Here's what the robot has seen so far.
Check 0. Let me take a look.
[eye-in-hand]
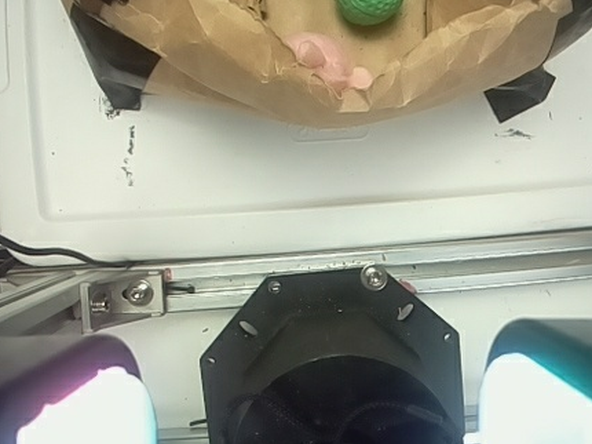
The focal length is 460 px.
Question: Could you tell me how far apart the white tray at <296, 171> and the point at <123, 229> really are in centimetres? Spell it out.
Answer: Twelve centimetres.

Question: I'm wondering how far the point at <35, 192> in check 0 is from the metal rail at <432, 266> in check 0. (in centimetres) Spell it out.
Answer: Twenty-six centimetres.

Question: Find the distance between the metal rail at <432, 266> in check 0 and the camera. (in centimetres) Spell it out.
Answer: Twenty-eight centimetres.

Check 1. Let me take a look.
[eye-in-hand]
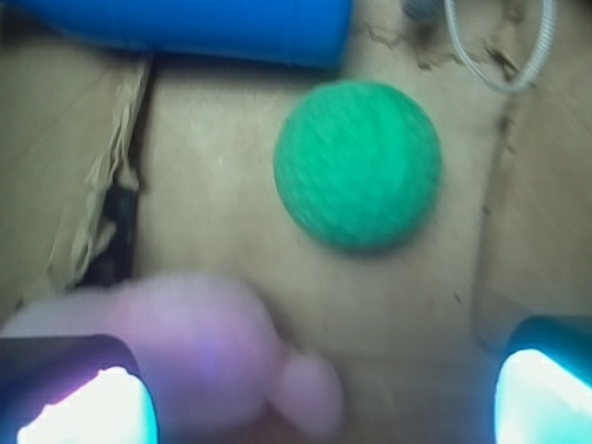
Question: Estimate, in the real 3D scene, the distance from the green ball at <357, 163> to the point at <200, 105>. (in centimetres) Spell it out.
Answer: Six centimetres.

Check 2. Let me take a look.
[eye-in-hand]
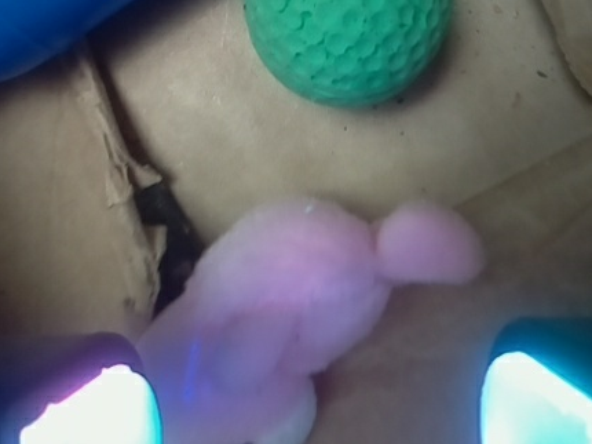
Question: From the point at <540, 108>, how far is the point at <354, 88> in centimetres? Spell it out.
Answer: Five centimetres.

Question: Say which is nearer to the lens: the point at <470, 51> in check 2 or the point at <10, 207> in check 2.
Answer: The point at <470, 51> in check 2.

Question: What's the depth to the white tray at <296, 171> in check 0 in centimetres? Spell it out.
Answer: Twenty-eight centimetres.

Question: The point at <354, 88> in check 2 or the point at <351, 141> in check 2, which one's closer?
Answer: The point at <354, 88> in check 2.

